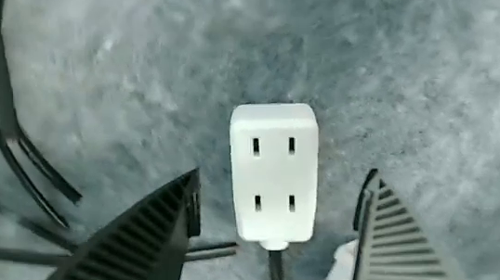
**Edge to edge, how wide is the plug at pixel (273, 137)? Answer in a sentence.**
The plug at pixel (273, 137) is roughly 29 mm across.

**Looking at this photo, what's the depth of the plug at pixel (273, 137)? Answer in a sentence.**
The depth of the plug at pixel (273, 137) is 140 mm.

